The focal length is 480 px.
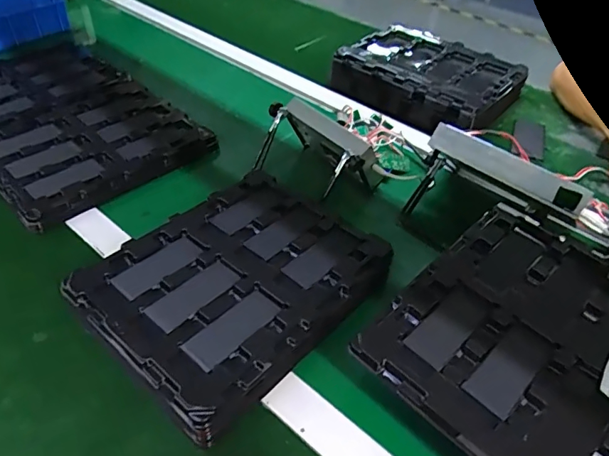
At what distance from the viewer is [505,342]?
41.5 cm

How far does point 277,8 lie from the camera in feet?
3.556

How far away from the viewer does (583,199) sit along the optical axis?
1.668ft

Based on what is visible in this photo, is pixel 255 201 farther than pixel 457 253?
Yes

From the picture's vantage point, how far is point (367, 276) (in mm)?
509

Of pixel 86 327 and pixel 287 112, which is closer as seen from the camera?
pixel 86 327

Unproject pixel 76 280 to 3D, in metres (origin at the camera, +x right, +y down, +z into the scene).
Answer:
(-0.226, 0.052, 0.474)

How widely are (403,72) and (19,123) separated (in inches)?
23.33

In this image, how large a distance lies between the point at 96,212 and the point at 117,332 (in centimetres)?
22.3

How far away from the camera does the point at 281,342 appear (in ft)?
1.403

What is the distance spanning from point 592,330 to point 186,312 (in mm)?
377

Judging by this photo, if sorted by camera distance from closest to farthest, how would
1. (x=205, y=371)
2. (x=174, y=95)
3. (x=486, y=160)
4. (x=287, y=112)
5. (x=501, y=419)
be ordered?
(x=501, y=419) → (x=205, y=371) → (x=486, y=160) → (x=287, y=112) → (x=174, y=95)

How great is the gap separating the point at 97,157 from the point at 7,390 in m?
0.333

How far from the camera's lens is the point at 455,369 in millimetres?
393

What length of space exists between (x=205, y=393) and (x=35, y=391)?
161mm

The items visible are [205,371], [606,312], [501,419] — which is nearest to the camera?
[501,419]

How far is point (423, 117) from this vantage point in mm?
787

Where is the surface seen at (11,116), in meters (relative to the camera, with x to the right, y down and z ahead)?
(-0.445, -0.170, 0.724)

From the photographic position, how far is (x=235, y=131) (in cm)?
73.3

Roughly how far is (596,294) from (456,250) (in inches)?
5.34

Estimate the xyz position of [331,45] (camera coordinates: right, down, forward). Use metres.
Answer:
(0.057, -0.392, 1.022)

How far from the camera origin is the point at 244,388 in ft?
1.323

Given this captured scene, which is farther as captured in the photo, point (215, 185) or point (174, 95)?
point (174, 95)
